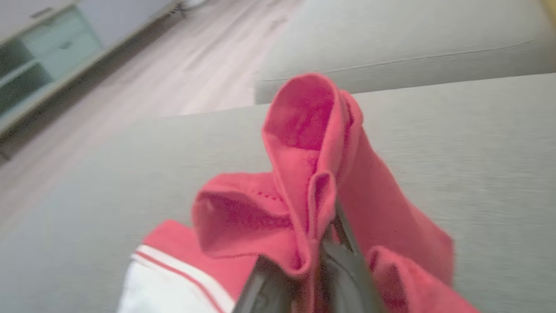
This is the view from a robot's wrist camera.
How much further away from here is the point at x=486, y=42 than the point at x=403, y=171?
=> ~8.0 in
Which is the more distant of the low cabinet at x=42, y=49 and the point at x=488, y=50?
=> The low cabinet at x=42, y=49
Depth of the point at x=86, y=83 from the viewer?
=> ~99.1 in
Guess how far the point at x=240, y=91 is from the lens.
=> ~57.9 in
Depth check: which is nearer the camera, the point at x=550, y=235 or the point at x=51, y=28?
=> The point at x=550, y=235
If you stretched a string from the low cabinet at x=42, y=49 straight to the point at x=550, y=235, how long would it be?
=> ~97.7 in
